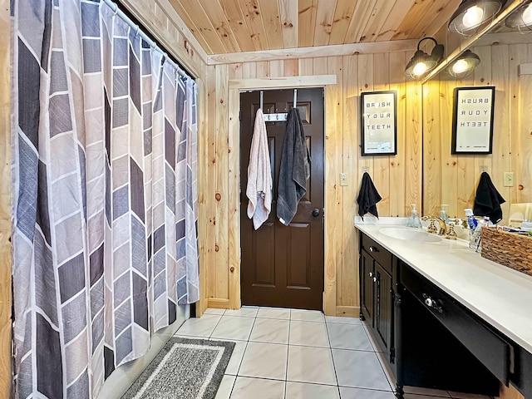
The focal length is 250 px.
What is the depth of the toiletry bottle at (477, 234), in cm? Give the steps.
Edges: (487, 217), (474, 250)
Actual span: about 19.6 cm
Span in the image = sqrt((487 - 474)^2 + (250 - 217)^2) = 35 px
Distance from the camera = focal length * actual span / span in the image = 250 * 19.6 / 35 = 140.0 cm
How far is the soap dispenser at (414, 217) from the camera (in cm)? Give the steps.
Edges: (414, 203), (414, 227)
Actual span: about 19.9 cm
Span in the image = 227 - 203 = 24 px
Distance from the camera = focal length * actual span / span in the image = 250 * 19.9 / 24 = 207.3 cm
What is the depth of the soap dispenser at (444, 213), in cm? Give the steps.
Edges: (444, 204), (445, 224)
Actual span: about 14.4 cm
Span in the image = sqrt((445 - 444)^2 + (224 - 204)^2) = 20 px
Distance from the camera = focal length * actual span / span in the image = 250 * 14.4 / 20 = 180.0 cm
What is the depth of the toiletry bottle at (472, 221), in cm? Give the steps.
Edges: (468, 208), (474, 230)
Actual span: about 13.3 cm
Span in the image = sqrt((474 - 468)^2 + (230 - 208)^2) = 23 px
Distance from the camera = focal length * actual span / span in the image = 250 * 13.3 / 23 = 144.6 cm
